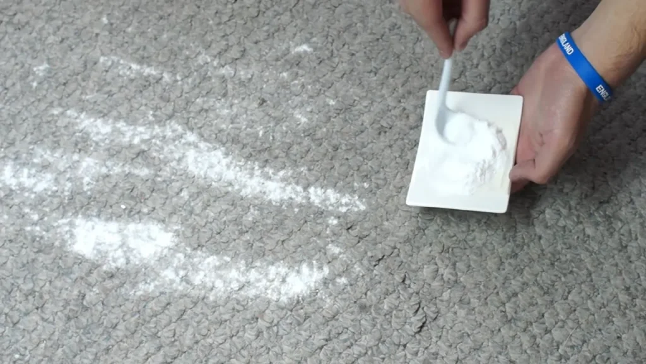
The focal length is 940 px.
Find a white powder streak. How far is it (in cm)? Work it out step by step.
Position in the image: (213, 162)
Endpoints: (65, 113), (363, 209)
Size in pixels = √((363 - 65)² + (209 - 113)²) = 313 px
True size ≈ 27.2 cm
Depth = focal length · true size / size in pixels = 940 · 27.2 / 313 = 81.7 cm
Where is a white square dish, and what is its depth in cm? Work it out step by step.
Position in the image: (431, 140)
Endpoints: (440, 208), (495, 95)
Size in pixels = √((495 - 440)² + (208 - 95)²) = 126 px
True size ≈ 10.3 cm
Depth = focal length · true size / size in pixels = 940 · 10.3 / 126 = 76.8 cm
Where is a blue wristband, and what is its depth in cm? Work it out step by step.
Position in the image: (584, 68)
Endpoints: (560, 35), (608, 100)
Size in pixels = √((608 - 560)² + (100 - 35)²) = 81 px
True size ≈ 6.2 cm
Depth = focal length · true size / size in pixels = 940 · 6.2 / 81 = 72.0 cm
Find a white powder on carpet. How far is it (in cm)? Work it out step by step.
Position in the image: (185, 262)
Endpoints: (57, 225), (313, 289)
Size in pixels = √((313 - 57)² + (289 - 225)²) = 264 px
True size ≈ 22.2 cm
Depth = focal length · true size / size in pixels = 940 · 22.2 / 264 = 79.0 cm
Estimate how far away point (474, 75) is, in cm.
82.9
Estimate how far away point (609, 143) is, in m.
0.802
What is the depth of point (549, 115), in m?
0.727
